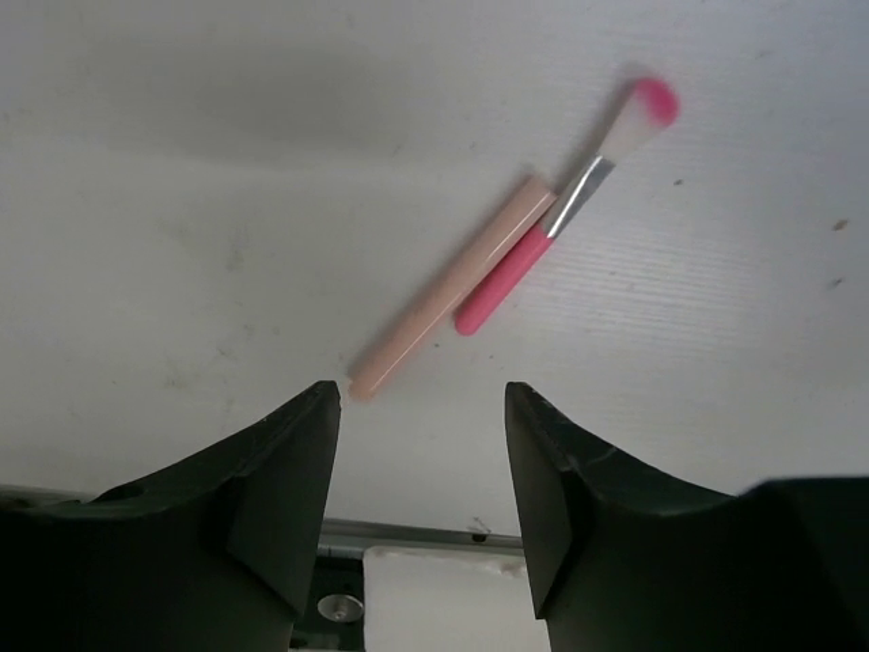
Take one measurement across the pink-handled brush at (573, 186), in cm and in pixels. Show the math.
True size ≈ 11.5 cm
Edges: (460, 308), (668, 86)
Apparent size = √((668 - 460)² + (308 - 86)²) = 304 px
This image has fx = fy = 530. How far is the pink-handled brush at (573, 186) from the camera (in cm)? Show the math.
Depth = focal length × true size / apparent size = 530 × 11.5 / 304 = 20.0 cm
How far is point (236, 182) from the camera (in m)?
0.21
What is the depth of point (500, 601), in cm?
34.2
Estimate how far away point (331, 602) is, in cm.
35.6
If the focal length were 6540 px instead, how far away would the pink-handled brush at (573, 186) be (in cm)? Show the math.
Depth = focal length × true size / apparent size = 6540 × 11.5 / 304 = 247.4 cm
